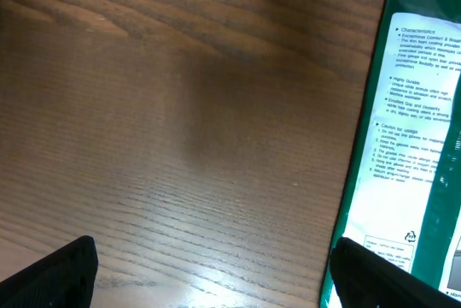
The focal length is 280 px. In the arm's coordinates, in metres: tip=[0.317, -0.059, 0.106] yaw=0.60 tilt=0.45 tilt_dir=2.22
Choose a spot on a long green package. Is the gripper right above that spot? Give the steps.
Long green package: at (411, 213)
Where the gripper would land: (213, 198)
Gap right in the image ≈ 0.138 m
Gap up in the image ≈ -0.006 m
Image right, in the arm's axes = (cos(yaw), sin(yaw)) = (cos(0.60), sin(0.60)) = (0.825, 0.565)
Image up, in the arm's axes = (-sin(yaw), cos(yaw)) = (-0.565, 0.825)
Move = gap right × image right + gap up × image up = 0.138 × (0.825, 0.565) + (-0.006) × (-0.565, 0.825) = (0.117, 0.073) m
Target = tip + move = (0.317, -0.059) + (0.117, 0.073) = (0.434, 0.014) m
Length of the move = √(0.117² + 0.073²) = 0.138 m
Lined up (within 0.02 m)? 0.138 ≥ 0.02, so no
